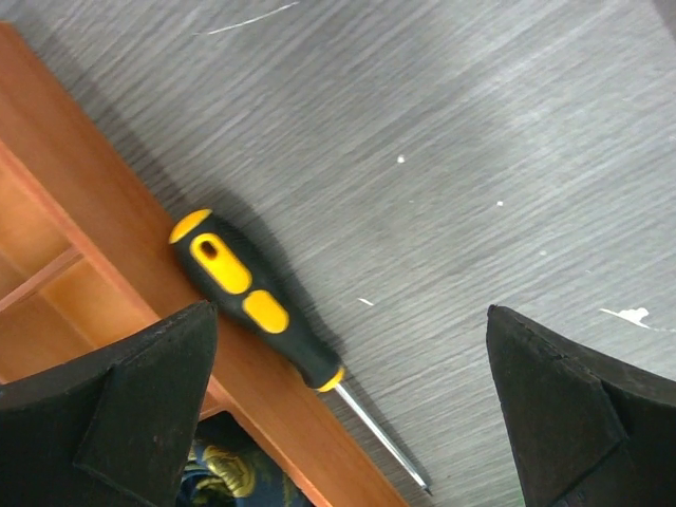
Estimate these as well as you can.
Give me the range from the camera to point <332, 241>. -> Measured from the camera, point <332, 241> is 20.7 centimeters away.
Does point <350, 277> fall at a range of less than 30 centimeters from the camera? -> yes
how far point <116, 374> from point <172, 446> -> Between point <116, 374> and point <172, 446>, the distance is 3.6 centimeters.
